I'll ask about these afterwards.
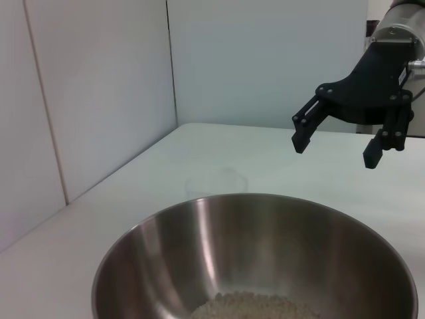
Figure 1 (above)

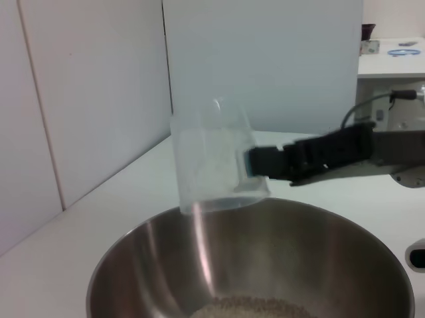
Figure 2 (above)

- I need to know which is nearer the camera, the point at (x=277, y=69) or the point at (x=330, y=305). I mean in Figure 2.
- The point at (x=330, y=305) is closest.
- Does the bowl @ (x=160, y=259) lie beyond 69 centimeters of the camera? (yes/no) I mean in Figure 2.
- no
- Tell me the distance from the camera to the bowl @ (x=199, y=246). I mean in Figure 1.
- Roughly 39.0 centimeters.
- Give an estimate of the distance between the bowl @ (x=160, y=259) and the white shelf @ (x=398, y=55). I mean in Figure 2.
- roughly 188.0 centimeters
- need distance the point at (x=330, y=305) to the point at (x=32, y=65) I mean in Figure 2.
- Just about 43.1 centimeters.
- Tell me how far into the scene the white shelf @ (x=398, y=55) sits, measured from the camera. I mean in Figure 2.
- Roughly 189.6 centimeters.
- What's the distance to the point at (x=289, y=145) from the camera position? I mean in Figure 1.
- Looks like 76.7 centimeters.
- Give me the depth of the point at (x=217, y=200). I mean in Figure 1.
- 39.4 centimeters or so.
